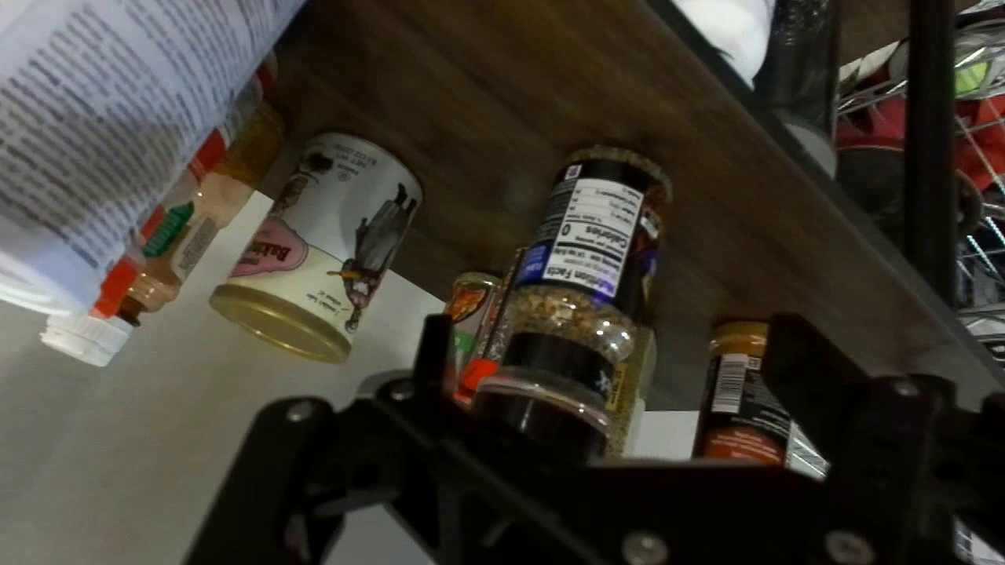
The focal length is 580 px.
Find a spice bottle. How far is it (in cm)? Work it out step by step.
Position in the image: (587, 269)
Edge pixels: (518, 274), (639, 314)
Size in the image = sqrt((639 - 518)**2 + (314 - 274)**2) = 127 px
True size ~ 4.9 cm
Distance = focal length * true size / size in the image = 580 * 4.9 / 127 = 22.4 cm
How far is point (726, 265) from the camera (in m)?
0.285
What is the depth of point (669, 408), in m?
0.504
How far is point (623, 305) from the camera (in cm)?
21.2
